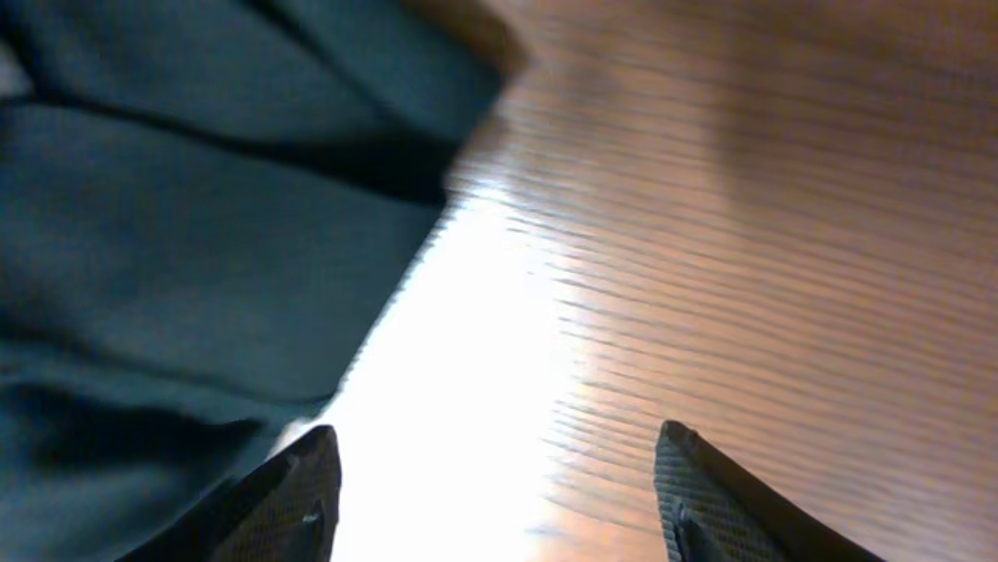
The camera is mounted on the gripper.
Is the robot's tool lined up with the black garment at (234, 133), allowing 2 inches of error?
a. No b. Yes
a.
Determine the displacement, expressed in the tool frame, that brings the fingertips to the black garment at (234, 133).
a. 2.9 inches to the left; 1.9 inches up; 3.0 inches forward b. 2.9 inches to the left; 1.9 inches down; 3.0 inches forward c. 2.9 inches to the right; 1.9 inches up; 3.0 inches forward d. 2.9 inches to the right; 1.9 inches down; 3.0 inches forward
a.
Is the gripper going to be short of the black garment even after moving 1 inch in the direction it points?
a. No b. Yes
b.
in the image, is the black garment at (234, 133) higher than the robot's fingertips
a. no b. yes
b.
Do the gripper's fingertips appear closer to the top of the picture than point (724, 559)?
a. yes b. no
a.
